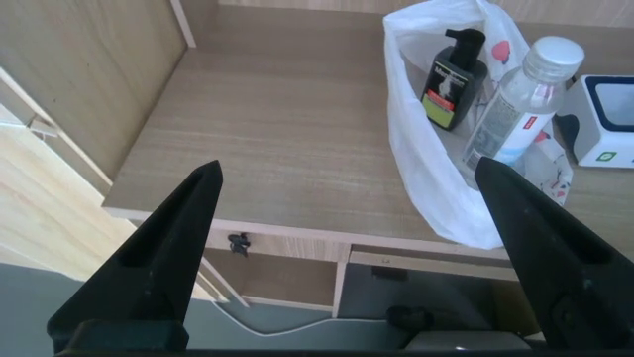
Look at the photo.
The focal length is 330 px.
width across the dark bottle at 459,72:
6.8 centimeters
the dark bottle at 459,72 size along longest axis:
13.2 centimeters
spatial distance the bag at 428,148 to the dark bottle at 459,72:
13.9 centimeters
